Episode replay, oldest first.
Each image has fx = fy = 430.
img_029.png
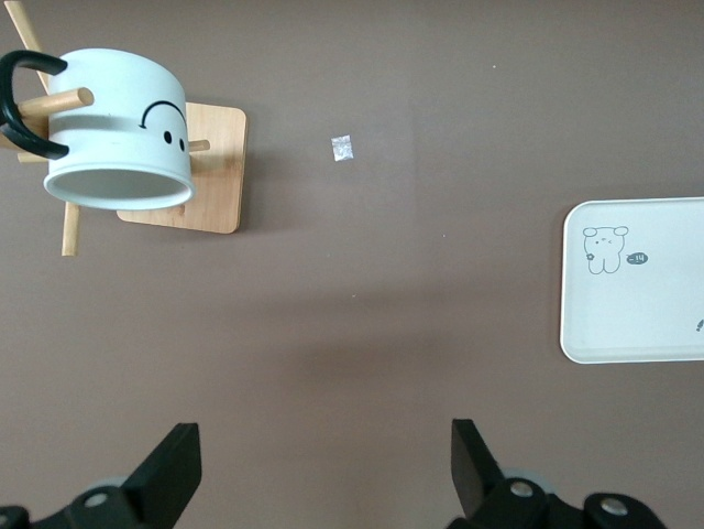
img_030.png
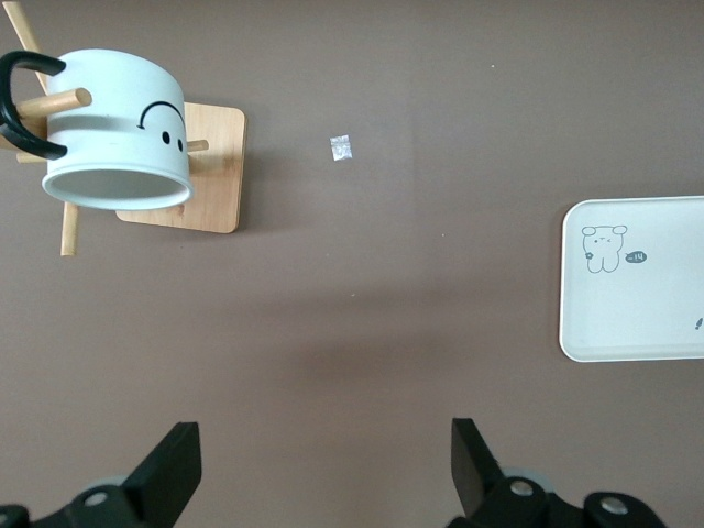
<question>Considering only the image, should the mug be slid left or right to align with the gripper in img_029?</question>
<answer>right</answer>
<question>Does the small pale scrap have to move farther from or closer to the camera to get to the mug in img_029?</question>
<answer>closer</answer>
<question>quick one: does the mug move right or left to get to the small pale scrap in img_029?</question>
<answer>right</answer>
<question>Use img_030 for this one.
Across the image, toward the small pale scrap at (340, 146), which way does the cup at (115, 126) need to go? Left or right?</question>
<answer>right</answer>
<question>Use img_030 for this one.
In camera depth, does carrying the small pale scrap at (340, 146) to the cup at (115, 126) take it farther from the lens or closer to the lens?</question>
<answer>closer</answer>
